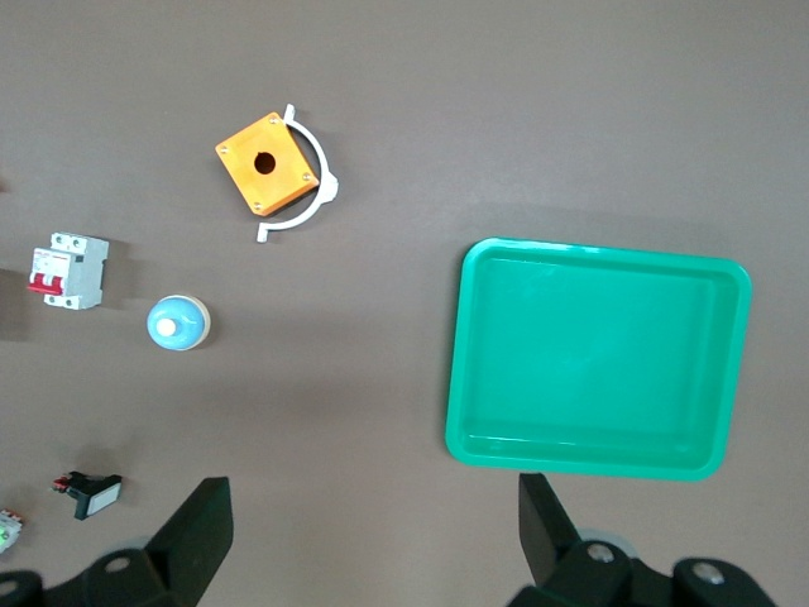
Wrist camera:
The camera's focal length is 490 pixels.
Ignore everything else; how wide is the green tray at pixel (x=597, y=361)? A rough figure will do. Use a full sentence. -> The breadth of the green tray at pixel (x=597, y=361) is about 33 centimeters.
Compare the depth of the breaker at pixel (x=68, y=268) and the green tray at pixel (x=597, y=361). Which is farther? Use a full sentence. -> When the breaker at pixel (x=68, y=268) and the green tray at pixel (x=597, y=361) are compared by camera distance, the farther is the green tray.
